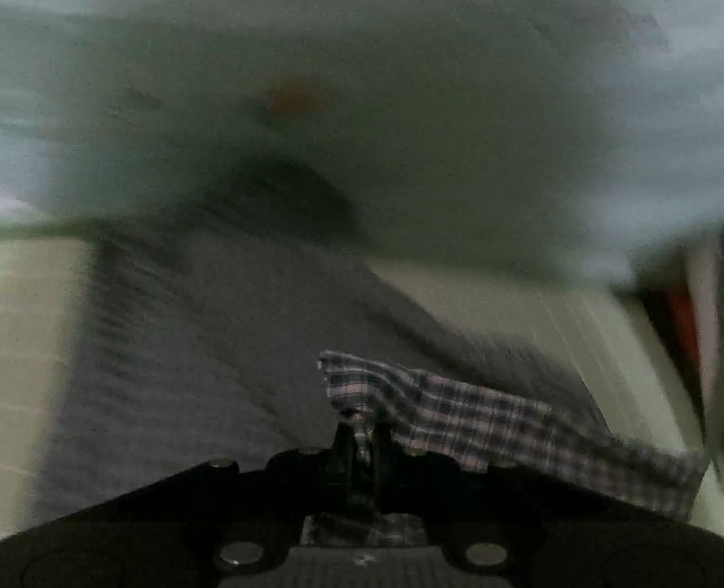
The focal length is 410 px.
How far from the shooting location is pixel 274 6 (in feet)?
0.677

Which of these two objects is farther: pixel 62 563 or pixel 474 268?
pixel 474 268

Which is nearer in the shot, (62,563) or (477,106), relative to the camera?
(62,563)

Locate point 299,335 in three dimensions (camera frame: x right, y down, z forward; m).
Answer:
(-0.044, 0.030, 0.292)

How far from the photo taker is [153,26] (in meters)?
0.206

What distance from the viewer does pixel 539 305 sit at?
1.411ft

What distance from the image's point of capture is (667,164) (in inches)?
10.78

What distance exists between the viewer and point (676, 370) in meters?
0.408

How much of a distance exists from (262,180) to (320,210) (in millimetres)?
60

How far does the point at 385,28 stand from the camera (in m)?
0.225

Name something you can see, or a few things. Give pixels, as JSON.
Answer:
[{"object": "plaid shirt", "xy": [481, 420]}]

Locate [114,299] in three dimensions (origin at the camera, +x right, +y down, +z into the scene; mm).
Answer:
(-195, 1, 285)

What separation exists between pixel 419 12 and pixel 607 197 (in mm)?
242

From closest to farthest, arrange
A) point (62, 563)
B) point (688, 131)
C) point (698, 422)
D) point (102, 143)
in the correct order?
point (62, 563) → point (688, 131) → point (102, 143) → point (698, 422)

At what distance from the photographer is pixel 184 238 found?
1.113ft

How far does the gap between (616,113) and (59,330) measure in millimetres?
477

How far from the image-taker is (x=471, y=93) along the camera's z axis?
0.265m

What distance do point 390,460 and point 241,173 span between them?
297 mm
